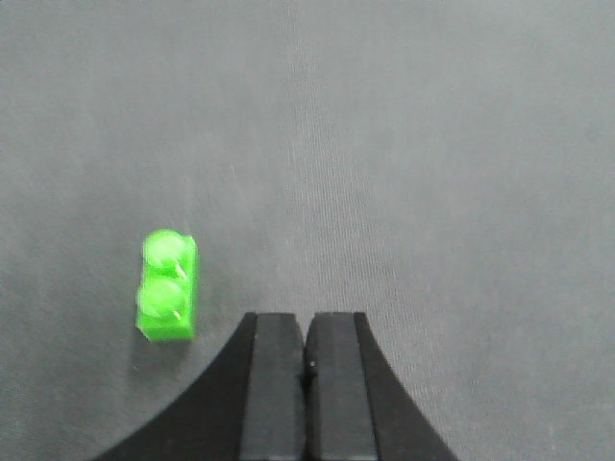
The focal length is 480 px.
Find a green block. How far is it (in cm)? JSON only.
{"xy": [167, 290], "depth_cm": 29.8}
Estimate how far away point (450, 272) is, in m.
0.371
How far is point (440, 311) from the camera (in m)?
0.355
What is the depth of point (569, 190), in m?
0.417
